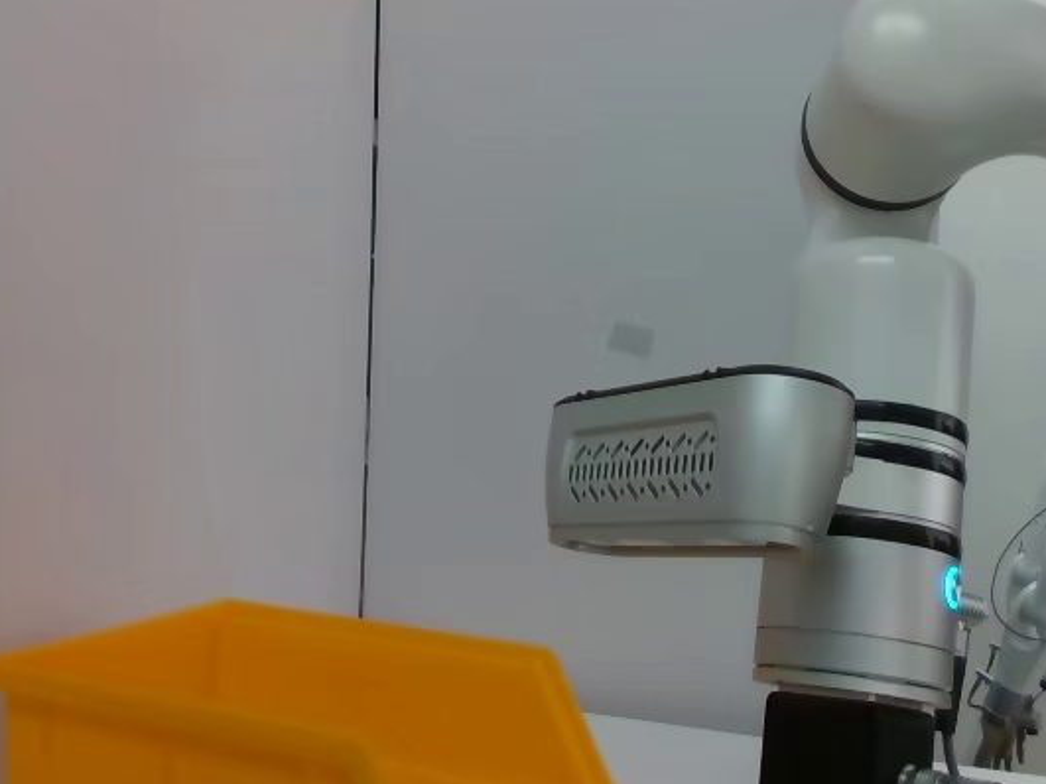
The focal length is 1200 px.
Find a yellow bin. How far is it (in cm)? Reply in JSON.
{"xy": [296, 743], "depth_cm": 40.2}
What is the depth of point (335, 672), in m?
0.549
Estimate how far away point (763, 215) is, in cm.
81.2
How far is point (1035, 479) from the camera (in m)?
2.558
